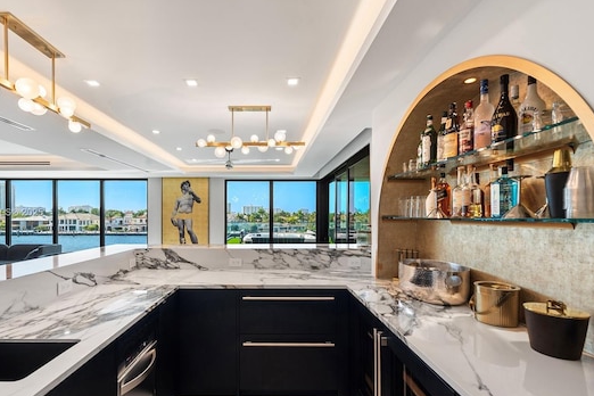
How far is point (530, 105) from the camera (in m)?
1.256
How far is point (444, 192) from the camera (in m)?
1.925
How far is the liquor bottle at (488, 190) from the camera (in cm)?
160.2
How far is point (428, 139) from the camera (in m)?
1.898
